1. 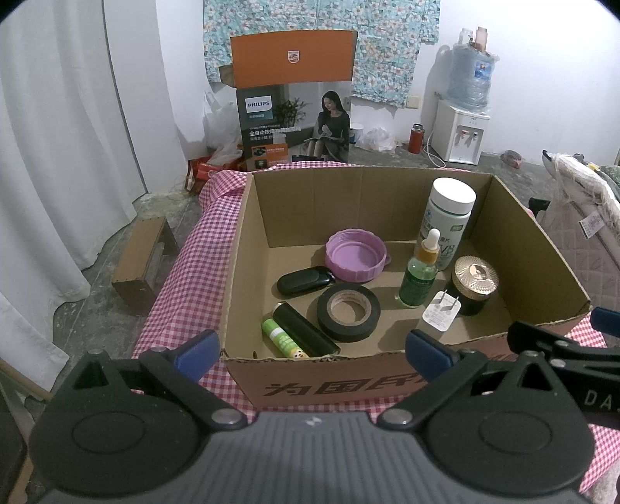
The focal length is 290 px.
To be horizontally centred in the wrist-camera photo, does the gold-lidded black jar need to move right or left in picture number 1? left
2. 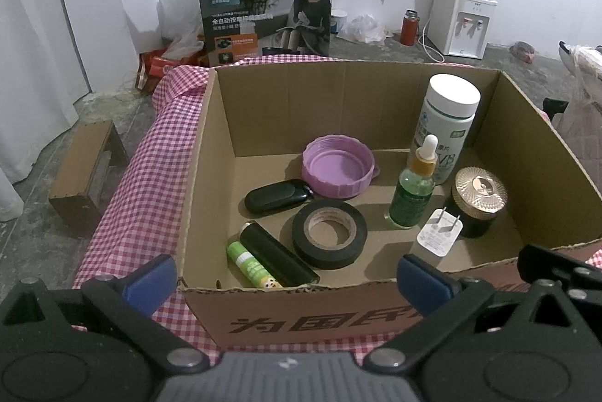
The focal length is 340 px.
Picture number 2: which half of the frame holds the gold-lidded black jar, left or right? right
